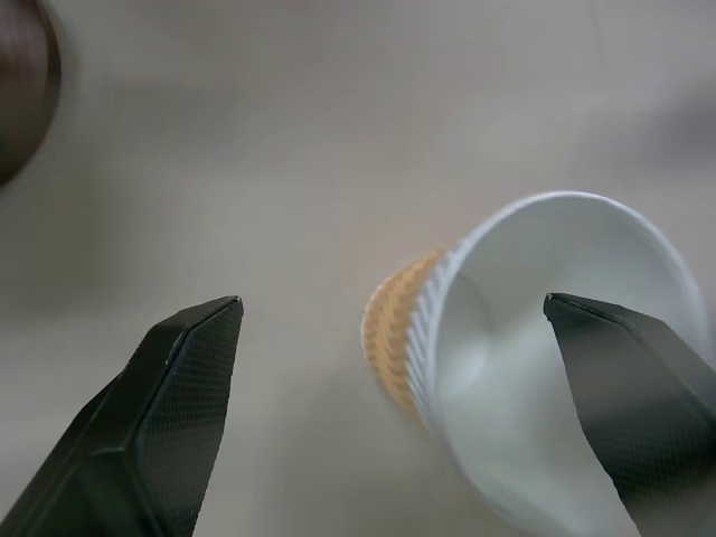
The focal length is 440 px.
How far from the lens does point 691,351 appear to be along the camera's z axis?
69mm

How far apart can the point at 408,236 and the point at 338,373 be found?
0.062 metres

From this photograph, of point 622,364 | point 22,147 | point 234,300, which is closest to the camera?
point 622,364

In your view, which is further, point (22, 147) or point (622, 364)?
point (22, 147)

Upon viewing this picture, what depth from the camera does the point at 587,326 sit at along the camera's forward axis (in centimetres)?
8.6

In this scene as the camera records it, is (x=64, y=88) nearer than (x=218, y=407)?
No

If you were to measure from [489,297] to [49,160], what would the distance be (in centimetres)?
15.3

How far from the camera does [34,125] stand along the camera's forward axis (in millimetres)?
144

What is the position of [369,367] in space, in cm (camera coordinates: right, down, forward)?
(0.6, 3.7, 16.9)

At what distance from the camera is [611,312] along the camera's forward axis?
0.080 metres

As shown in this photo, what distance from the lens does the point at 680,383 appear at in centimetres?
6.3

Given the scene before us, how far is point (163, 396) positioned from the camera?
0.205 feet

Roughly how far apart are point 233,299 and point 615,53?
9.28 inches

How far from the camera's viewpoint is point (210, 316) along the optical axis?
8.3 centimetres

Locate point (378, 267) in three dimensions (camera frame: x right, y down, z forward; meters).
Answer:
(0.010, -0.001, 0.177)

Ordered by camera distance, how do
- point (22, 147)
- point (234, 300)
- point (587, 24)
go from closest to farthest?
point (234, 300) → point (22, 147) → point (587, 24)

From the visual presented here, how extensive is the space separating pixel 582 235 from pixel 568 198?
1.3cm

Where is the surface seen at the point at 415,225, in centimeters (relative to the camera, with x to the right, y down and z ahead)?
(2.5, -1.9, 18.3)

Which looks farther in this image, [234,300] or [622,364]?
[234,300]

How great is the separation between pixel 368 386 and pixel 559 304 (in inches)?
3.46

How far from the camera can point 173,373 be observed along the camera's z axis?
0.066m

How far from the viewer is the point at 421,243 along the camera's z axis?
183 millimetres

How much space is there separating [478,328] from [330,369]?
5.9cm
